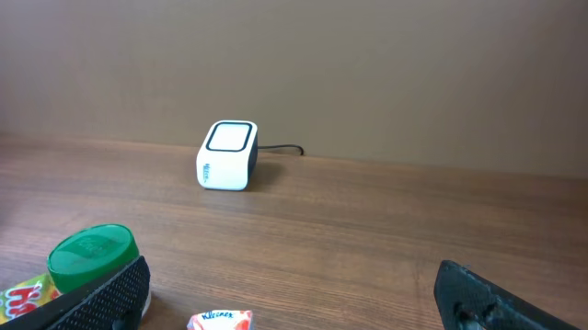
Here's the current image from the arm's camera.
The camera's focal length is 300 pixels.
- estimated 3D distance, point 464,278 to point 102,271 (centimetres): 26.4
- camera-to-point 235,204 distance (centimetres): 47.5
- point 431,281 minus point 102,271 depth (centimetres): 9.3
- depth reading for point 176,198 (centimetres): 49.2
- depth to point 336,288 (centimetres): 32.5
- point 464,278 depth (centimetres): 8.0
